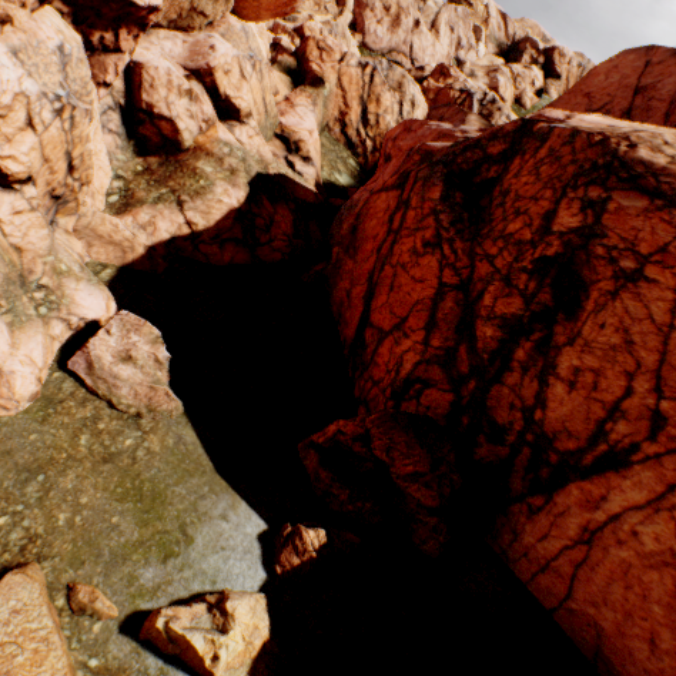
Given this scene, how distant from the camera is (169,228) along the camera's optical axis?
1945 cm

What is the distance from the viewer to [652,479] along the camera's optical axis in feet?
37.7

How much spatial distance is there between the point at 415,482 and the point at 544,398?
4.26m

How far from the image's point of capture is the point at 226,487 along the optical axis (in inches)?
496

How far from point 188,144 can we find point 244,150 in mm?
2808

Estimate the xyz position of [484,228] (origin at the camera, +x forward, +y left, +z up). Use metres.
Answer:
(14.50, -4.76, 3.61)

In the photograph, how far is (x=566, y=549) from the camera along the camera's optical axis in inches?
492

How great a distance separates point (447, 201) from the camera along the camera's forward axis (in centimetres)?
1514

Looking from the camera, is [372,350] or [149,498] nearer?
[149,498]

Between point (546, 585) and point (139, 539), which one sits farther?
point (546, 585)

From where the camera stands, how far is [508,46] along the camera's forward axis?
63.8 metres

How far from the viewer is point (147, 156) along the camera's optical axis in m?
21.5

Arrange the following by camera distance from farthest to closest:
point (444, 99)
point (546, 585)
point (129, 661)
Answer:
1. point (444, 99)
2. point (546, 585)
3. point (129, 661)

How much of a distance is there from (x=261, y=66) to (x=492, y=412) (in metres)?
22.4

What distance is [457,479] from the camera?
13084 mm

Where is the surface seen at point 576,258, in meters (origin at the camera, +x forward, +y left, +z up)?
(12.11, -6.46, 2.19)

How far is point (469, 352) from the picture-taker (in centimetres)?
1360

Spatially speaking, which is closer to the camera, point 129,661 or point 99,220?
point 129,661

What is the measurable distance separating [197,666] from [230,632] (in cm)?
84

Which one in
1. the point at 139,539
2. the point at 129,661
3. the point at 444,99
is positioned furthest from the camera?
the point at 444,99

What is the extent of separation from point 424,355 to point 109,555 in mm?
9669

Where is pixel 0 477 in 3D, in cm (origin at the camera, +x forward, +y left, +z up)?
(1051, 746, -300)

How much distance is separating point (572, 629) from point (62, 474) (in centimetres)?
1306
